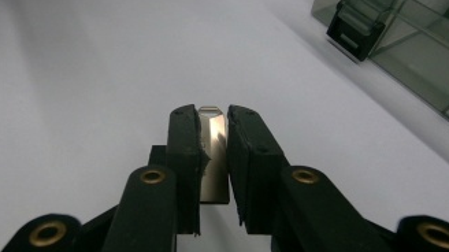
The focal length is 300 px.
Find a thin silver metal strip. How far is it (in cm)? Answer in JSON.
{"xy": [212, 154], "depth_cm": 9.2}
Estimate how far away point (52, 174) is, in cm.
13.5
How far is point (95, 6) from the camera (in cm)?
20.9
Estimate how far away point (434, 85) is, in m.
0.143
